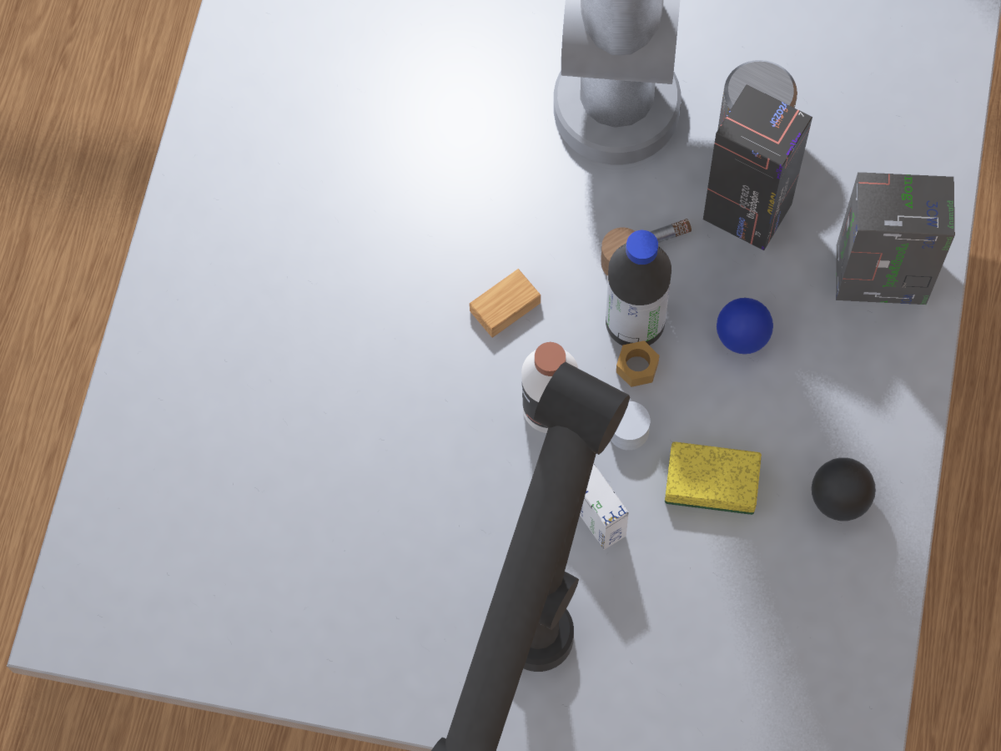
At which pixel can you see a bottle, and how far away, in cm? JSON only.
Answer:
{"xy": [637, 289], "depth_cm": 198.9}

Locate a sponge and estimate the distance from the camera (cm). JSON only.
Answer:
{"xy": [713, 478], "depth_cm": 203.2}

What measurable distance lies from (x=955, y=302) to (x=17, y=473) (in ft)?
4.68

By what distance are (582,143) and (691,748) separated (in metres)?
0.64

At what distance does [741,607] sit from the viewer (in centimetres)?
201.0

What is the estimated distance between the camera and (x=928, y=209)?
6.498 feet

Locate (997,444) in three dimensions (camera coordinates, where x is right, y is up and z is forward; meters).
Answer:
(0.698, -0.097, 2.922)

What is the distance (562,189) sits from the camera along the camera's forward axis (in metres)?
2.18

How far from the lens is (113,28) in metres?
3.21

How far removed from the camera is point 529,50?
2.25m

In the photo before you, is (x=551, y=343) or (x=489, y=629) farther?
(x=551, y=343)

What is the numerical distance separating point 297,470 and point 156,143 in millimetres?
1192

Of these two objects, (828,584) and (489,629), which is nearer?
(489,629)

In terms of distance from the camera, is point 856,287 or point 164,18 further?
point 164,18

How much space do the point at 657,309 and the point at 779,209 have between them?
0.18 metres

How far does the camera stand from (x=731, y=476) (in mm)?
2032

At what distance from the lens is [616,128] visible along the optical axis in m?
2.17

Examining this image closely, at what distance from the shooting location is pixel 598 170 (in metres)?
2.19

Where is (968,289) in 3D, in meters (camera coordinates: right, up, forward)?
(0.679, 0.125, 3.012)
